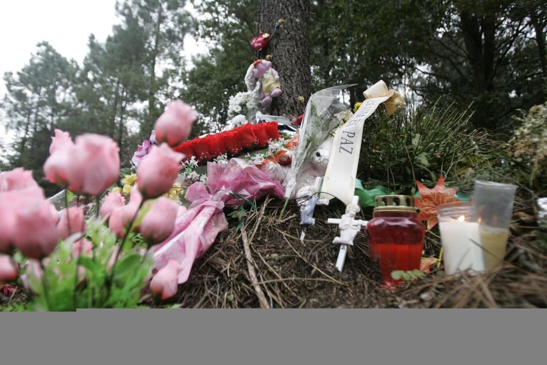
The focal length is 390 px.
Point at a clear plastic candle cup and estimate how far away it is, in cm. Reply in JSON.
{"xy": [494, 218], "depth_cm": 62.8}
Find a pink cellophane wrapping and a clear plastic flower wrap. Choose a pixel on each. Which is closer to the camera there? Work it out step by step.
Pink cellophane wrapping: at (211, 211), depth: about 89.5 cm
Clear plastic flower wrap: at (315, 128), depth: about 104.9 cm
Depths: 89.5 < 104.9
Closer: pink cellophane wrapping
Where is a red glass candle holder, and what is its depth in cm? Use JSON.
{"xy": [396, 236], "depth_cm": 66.7}
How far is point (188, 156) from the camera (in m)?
1.134
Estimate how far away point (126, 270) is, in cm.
50.7
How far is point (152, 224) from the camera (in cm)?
48.8
